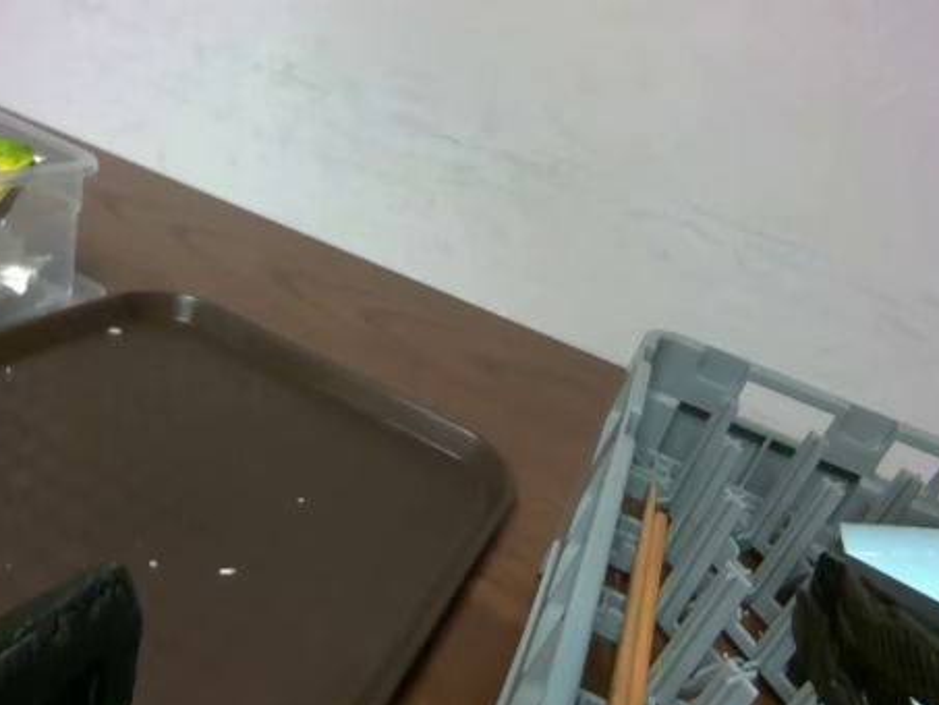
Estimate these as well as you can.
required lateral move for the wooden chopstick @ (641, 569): right
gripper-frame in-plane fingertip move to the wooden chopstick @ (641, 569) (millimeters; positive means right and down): [96, 174]
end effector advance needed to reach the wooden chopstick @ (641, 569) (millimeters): 211
